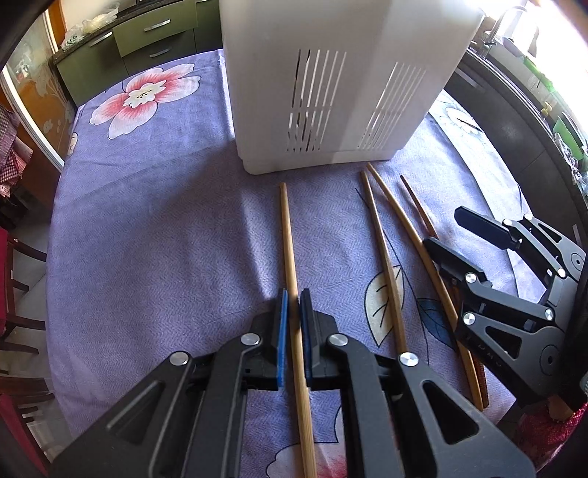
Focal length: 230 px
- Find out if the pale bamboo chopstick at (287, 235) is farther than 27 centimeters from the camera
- No.
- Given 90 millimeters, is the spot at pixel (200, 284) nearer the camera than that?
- No.
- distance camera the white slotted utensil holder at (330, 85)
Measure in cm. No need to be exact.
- 9 centimeters.
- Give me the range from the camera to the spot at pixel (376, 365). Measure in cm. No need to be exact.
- 6 centimeters.
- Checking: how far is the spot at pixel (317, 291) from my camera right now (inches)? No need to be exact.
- 5 inches.
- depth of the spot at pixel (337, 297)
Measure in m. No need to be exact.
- 0.13 meters.
